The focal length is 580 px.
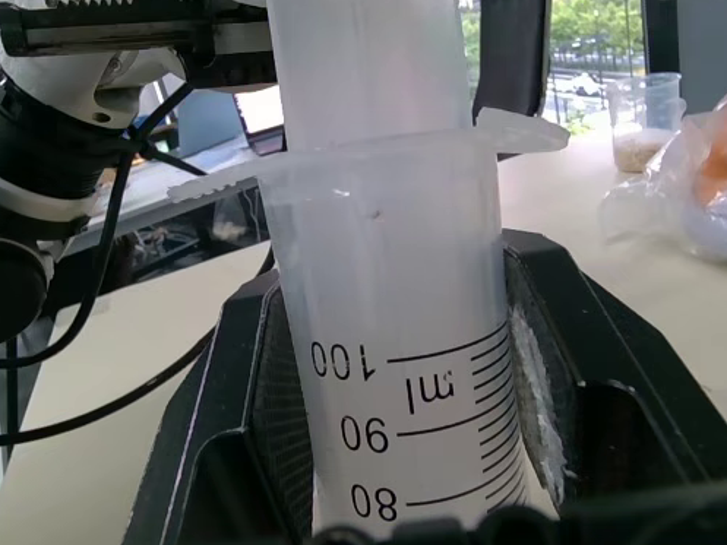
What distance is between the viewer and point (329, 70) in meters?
0.075

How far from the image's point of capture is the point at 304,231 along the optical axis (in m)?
0.076

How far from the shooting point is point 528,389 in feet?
0.260

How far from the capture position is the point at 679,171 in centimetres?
42.4

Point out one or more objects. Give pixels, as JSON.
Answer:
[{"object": "clear barrel", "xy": [394, 333]}]

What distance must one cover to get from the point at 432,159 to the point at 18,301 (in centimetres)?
24.5

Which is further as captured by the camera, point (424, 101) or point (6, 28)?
point (6, 28)

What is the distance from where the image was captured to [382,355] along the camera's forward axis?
75 millimetres

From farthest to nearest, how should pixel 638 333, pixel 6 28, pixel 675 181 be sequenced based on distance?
1. pixel 675 181
2. pixel 6 28
3. pixel 638 333

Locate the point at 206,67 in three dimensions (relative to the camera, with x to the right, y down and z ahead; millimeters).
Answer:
(-37, -48, 131)

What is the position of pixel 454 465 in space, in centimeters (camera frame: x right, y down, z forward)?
(1.2, 2.6, 7.9)

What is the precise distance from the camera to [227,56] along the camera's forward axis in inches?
5.13

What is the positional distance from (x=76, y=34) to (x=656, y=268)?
39.0cm

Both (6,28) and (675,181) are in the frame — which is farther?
(675,181)

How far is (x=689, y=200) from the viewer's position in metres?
0.396

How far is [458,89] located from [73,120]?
0.200 meters

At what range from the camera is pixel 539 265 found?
7.7 cm
